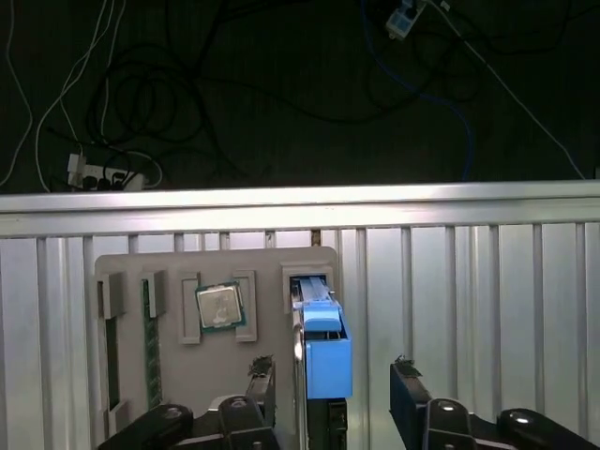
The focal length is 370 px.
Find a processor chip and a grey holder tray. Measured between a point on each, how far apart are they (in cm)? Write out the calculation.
Processor chip: pixel (217, 306), depth: about 30.1 cm
Grey holder tray: pixel (132, 267), depth: about 31.0 cm
Gap across the image: about 8.0 cm
Depth gap = 31.0 - 30.1 = 0.9 cm
Total distance = sqrt(gap across the image^2 + depth gap^2) = sqrt(8.0^2 + 0.9^2) = 8.1 cm
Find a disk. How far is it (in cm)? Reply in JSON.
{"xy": [323, 350], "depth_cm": 16.4}
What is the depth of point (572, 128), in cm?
114.7
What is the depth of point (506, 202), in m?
0.326
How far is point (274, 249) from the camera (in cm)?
31.8
